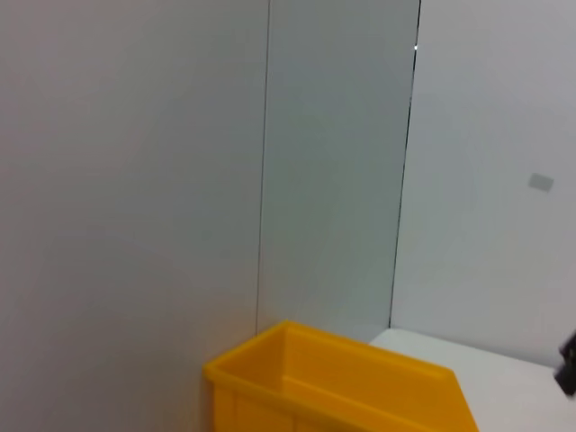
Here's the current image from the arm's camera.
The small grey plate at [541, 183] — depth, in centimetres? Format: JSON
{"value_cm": 79}
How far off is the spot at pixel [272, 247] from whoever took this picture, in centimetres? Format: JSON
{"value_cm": 56}
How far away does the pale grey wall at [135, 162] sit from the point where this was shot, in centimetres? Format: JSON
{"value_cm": 38}
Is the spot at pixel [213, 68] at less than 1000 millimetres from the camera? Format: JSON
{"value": true}
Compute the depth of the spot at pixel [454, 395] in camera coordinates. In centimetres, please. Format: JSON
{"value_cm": 50}
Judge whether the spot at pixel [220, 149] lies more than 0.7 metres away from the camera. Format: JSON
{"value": false}
